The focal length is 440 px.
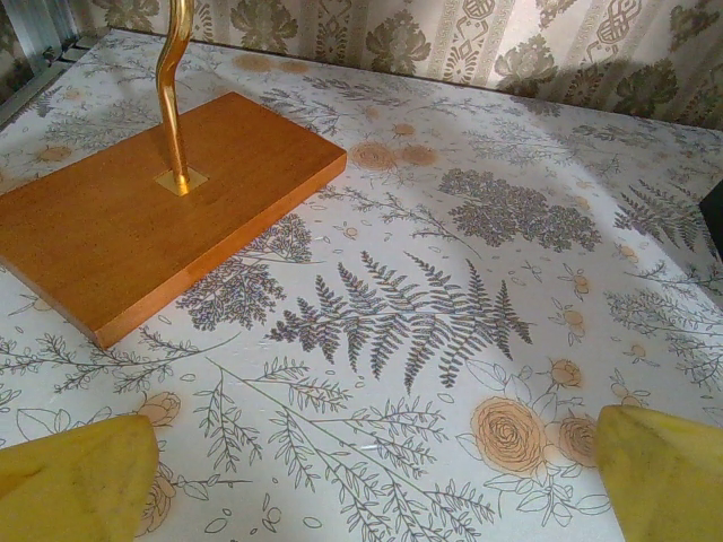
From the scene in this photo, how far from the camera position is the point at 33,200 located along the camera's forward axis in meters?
0.259

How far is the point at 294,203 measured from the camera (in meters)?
0.309

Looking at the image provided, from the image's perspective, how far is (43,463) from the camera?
0.072 meters

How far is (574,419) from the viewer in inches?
9.35

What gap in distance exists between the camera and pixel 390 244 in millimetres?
304

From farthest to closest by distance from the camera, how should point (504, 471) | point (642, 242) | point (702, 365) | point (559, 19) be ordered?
1. point (559, 19)
2. point (642, 242)
3. point (702, 365)
4. point (504, 471)

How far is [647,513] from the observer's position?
77 millimetres

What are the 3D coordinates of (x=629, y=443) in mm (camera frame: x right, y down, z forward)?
(50, 32, 82)

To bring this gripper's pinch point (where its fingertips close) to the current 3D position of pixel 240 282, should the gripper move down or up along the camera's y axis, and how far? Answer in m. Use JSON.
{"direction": "up", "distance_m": 0.028}

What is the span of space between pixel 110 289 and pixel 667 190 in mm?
456

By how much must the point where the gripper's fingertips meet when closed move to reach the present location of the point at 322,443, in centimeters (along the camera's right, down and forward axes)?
(-2.2, 4.8, 11.7)

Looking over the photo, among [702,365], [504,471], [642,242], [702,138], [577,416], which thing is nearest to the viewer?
[504,471]

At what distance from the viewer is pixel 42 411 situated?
7.90 inches

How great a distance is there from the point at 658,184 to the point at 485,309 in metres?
0.258

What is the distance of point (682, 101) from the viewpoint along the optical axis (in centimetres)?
49.7

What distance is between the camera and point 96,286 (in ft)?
0.748

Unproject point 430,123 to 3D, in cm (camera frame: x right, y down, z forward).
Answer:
(6.2, -14.1, 41.7)

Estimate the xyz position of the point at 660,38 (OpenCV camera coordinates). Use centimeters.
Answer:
(30.5, -24.1, 45.0)

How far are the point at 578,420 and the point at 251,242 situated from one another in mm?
221

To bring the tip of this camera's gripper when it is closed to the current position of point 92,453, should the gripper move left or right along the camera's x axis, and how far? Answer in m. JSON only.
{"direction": "left", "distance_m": 0.049}

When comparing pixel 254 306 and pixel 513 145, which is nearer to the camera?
pixel 254 306

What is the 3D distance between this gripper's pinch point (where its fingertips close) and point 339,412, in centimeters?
13.3

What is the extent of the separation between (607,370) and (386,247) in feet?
0.512

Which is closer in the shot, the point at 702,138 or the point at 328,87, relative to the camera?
the point at 328,87

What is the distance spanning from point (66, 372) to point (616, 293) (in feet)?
1.106

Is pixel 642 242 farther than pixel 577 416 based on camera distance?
Yes

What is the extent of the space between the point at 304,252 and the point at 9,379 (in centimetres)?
16.5
